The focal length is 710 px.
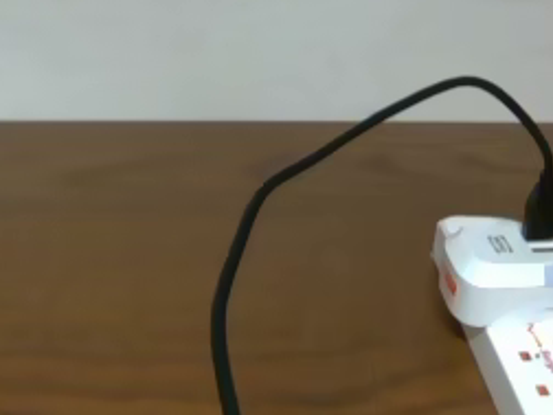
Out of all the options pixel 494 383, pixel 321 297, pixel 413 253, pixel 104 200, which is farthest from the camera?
pixel 104 200

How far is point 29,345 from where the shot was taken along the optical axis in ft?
1.199

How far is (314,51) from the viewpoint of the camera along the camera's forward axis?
592 millimetres

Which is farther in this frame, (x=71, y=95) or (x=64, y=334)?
(x=71, y=95)

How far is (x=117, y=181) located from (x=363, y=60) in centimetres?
22.7

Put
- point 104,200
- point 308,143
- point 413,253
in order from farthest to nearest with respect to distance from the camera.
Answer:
1. point 308,143
2. point 104,200
3. point 413,253

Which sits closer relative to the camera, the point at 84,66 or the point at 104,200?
the point at 104,200

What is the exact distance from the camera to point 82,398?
333 millimetres

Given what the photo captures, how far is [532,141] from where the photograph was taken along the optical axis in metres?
0.590

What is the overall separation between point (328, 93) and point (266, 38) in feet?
0.230

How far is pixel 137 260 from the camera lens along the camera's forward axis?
1.426 feet

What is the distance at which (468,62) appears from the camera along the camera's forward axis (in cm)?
60.1

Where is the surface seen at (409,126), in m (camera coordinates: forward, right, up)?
(0.616, 0.115, 0.070)

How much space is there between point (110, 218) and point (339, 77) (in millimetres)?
237

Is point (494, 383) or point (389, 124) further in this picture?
point (389, 124)

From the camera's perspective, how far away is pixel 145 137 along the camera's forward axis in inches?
23.33

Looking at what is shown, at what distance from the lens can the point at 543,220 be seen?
1.136 ft

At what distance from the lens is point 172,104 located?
609mm

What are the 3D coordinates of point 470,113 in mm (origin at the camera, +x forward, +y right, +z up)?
(624, 171, 83)

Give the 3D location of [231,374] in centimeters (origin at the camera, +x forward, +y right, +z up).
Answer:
(34.8, -2.2, -8.2)

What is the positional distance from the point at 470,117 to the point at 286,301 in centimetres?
31.1

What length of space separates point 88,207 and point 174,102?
15.5cm

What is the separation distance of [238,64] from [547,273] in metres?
0.337
